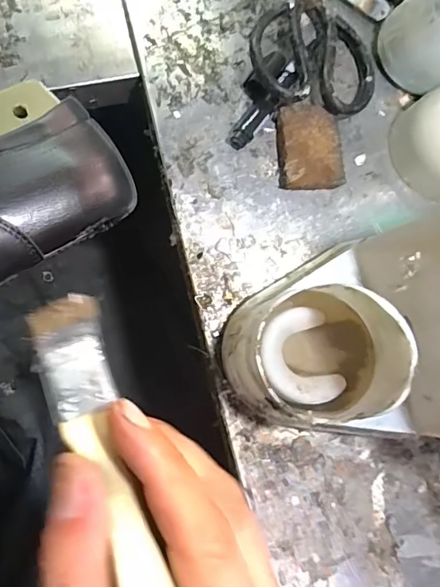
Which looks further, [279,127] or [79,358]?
[279,127]

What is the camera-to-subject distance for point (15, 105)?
7.66 inches

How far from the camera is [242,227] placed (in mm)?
385

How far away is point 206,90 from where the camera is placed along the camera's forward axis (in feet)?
1.295

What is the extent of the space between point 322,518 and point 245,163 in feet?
0.900

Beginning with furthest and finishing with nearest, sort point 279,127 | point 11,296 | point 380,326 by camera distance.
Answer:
point 11,296
point 279,127
point 380,326

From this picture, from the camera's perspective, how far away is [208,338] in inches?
14.45

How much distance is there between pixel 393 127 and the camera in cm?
43.1

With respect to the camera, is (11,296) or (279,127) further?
(11,296)

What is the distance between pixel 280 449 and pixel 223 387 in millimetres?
60

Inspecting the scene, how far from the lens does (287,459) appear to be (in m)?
0.369

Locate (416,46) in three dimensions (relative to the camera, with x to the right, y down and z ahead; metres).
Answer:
(0.146, -0.197, 0.396)

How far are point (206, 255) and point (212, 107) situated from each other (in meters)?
0.131

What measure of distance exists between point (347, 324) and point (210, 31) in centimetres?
27.5

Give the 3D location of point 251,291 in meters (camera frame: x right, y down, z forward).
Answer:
(0.018, -0.004, 0.378)

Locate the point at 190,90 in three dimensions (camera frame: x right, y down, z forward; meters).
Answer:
(-0.030, -0.177, 0.391)

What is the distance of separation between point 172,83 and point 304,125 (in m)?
0.116

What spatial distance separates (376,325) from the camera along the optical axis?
1.098 ft

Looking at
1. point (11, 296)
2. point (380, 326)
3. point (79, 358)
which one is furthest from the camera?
point (11, 296)

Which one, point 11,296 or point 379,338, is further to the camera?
point 11,296

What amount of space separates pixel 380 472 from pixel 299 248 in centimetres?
17.5

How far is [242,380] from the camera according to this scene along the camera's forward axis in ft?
1.122

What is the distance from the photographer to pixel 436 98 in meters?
0.404
